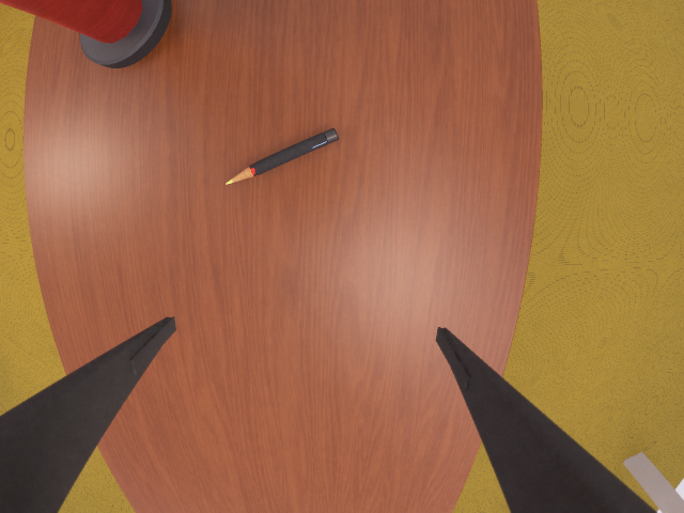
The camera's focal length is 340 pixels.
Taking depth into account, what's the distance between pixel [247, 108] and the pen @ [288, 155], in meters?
0.05 meters
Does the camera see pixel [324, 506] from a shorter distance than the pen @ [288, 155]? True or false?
false
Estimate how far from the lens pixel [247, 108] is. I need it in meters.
0.25 meters
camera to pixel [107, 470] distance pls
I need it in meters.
1.41 meters
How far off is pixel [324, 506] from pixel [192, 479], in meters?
0.18 meters
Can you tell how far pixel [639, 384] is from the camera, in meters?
1.41 meters
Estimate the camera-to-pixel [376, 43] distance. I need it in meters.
0.24 meters
